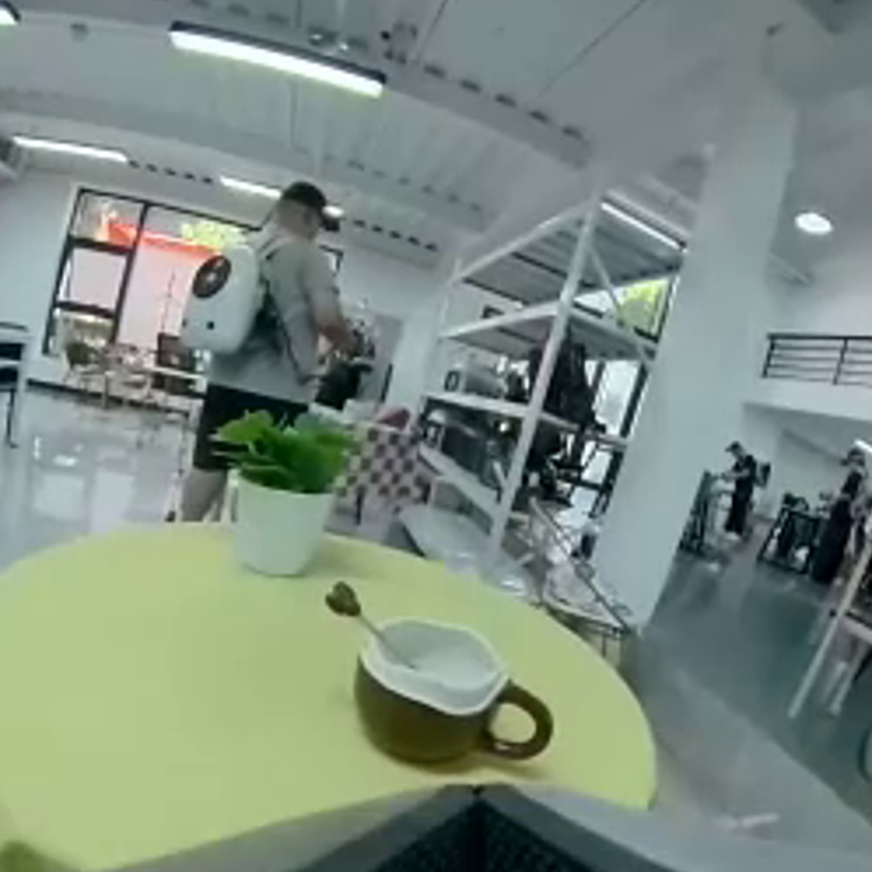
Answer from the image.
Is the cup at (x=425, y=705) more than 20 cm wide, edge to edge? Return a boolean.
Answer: False
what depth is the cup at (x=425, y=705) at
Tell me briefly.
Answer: From where the picture was taken, the cup at (x=425, y=705) is about 289 mm away.
